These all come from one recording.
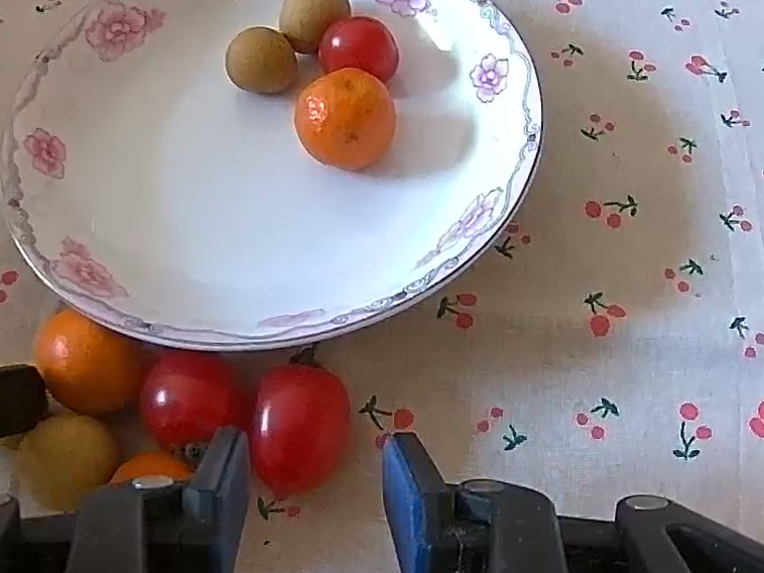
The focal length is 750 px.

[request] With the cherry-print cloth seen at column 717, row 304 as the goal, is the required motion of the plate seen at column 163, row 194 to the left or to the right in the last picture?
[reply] Right.
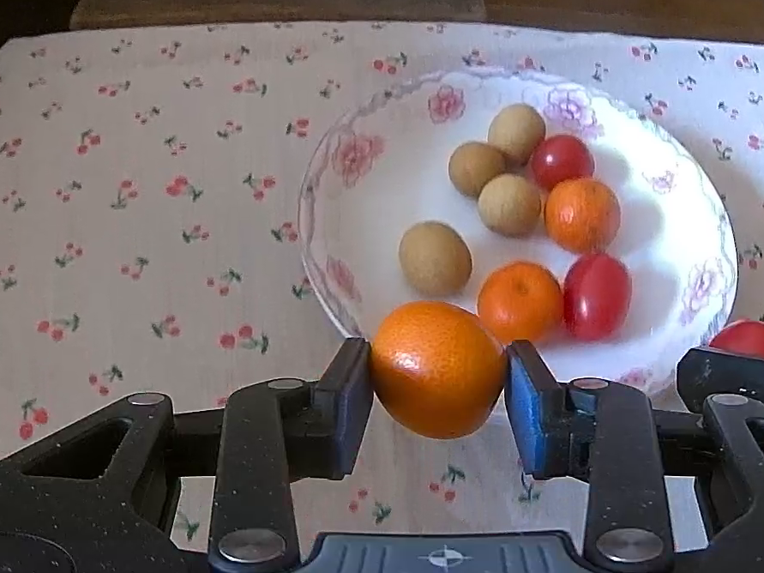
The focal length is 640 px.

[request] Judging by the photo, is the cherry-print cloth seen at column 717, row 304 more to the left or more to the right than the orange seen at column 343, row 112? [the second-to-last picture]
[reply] Right.
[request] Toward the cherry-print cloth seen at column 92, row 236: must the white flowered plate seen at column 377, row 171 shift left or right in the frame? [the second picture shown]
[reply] Left.
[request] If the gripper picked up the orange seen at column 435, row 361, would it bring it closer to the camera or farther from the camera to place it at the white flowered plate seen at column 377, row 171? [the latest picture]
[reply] Farther.
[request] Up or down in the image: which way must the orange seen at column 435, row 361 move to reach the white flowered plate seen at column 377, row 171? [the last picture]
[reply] Up.
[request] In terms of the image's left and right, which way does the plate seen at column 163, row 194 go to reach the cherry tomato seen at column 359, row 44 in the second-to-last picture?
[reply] Right.
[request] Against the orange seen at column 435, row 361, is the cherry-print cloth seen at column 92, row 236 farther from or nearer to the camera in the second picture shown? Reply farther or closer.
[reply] Farther.
